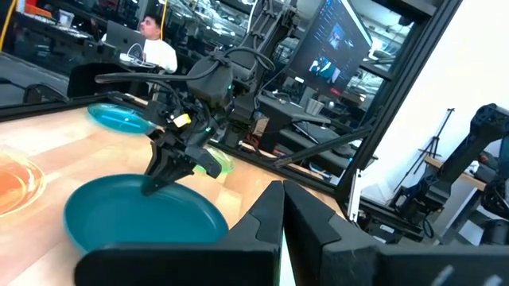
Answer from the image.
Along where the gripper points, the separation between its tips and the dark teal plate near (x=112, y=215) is 184 millimeters.
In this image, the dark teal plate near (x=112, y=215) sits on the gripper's left.
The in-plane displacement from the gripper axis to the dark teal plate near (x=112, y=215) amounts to 199 millimeters to the left and 144 millimeters down.
